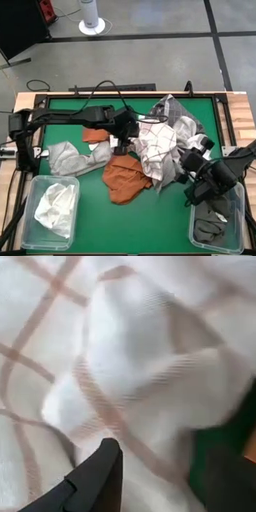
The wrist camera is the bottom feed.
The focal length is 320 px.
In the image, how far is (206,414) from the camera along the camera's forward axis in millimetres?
141

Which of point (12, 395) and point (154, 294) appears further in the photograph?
point (12, 395)

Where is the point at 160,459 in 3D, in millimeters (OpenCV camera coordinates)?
(14, 32, 132)

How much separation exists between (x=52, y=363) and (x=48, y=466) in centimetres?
6.4

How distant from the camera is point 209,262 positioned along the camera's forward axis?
4.82 inches

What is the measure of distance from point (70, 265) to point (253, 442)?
0.139 meters

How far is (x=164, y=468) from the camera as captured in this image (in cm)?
13.3

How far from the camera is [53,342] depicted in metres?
0.186

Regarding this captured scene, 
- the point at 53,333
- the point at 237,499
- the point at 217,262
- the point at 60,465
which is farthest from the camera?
the point at 53,333

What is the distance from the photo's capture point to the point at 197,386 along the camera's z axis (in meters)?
0.135

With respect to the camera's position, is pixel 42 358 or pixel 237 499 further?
pixel 42 358

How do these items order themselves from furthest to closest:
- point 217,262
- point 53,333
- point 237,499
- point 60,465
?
point 53,333, point 60,465, point 217,262, point 237,499

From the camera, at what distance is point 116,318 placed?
13.1 centimetres

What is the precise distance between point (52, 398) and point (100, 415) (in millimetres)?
25

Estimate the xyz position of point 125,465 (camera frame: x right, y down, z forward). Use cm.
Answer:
(-0.1, 3.4, 13.1)

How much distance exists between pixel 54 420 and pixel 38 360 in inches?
2.74

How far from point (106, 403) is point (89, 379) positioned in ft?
0.037

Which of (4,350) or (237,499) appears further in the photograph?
(4,350)

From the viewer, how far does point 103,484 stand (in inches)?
2.76

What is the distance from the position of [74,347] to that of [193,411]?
0.079 m

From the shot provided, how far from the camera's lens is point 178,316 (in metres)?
0.136

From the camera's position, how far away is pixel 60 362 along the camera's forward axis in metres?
0.184

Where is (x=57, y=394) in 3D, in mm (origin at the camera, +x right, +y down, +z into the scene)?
(-29, 4, 132)
